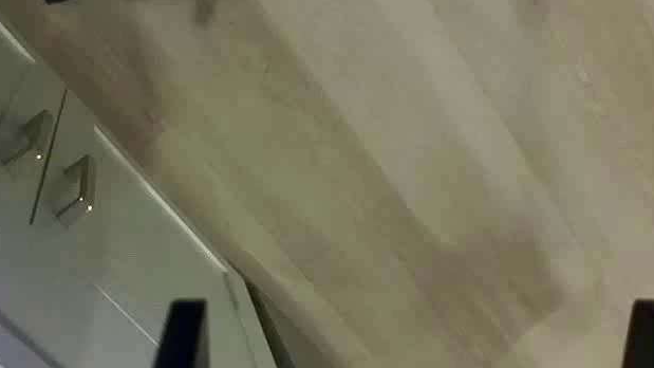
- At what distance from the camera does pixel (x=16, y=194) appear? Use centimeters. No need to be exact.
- 62 cm
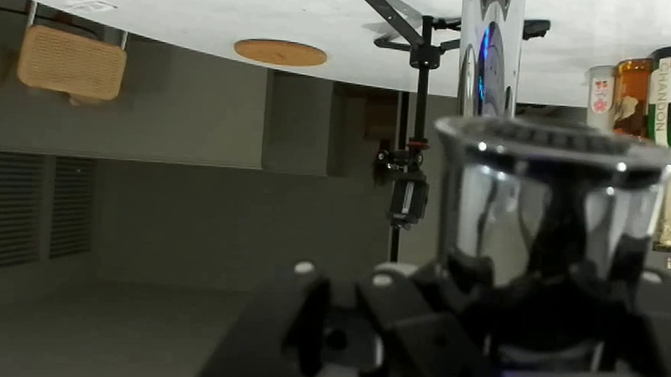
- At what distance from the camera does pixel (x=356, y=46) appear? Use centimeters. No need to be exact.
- 106 cm
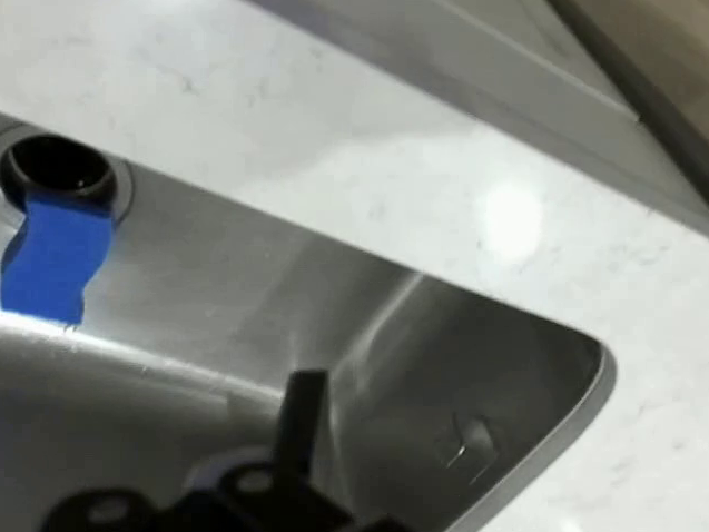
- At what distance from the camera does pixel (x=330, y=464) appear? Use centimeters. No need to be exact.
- 85 cm
